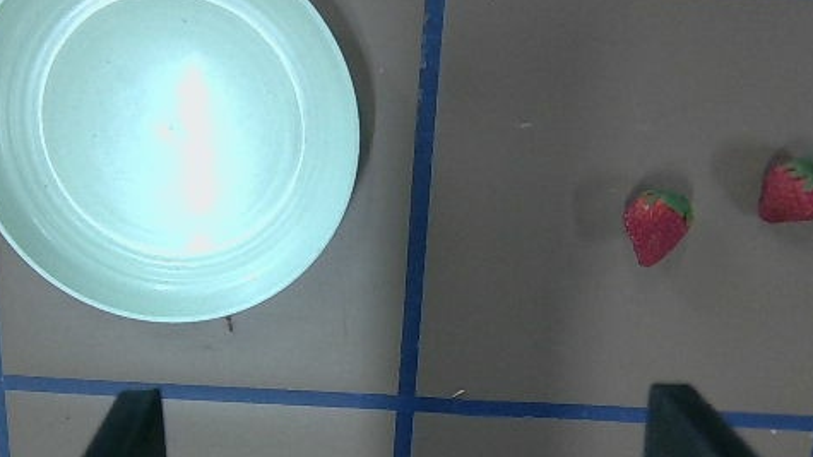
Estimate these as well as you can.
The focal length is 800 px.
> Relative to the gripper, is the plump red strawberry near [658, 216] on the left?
No
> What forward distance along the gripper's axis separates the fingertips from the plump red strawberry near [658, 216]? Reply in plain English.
The forward offset of the plump red strawberry near [658, 216] from the gripper's fingertips along the tool axis is 0.241 meters.
